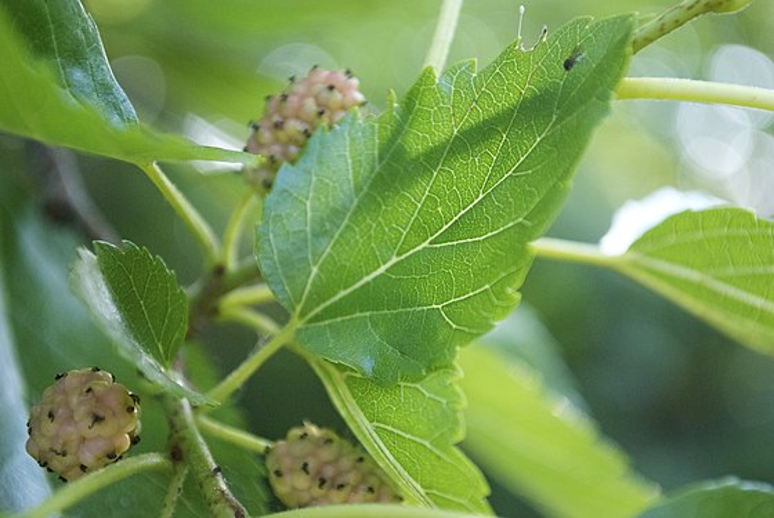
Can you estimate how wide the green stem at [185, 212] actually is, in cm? Approx. 0.2 centimetres.
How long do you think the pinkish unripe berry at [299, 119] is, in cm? Approx. 1.7 centimetres.
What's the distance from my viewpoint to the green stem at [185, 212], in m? Approx. 0.199 metres.
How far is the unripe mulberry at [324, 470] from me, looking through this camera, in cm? Approx. 18.3 centimetres.
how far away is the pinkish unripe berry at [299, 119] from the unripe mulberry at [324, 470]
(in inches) Approx. 1.6 inches.
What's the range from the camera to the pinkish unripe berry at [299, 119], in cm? Approx. 19.4 centimetres.
